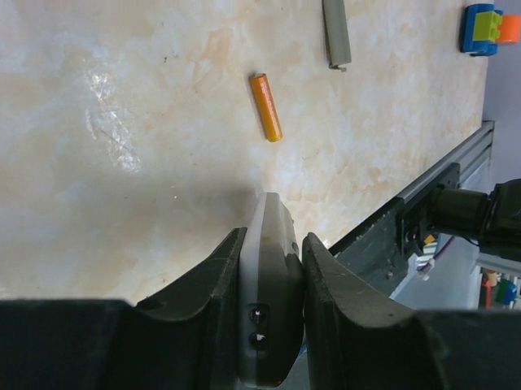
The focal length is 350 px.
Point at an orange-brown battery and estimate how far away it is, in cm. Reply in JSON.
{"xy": [258, 80], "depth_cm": 21.1}
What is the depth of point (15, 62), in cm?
13.1
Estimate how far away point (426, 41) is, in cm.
38.9
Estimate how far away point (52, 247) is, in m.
0.152
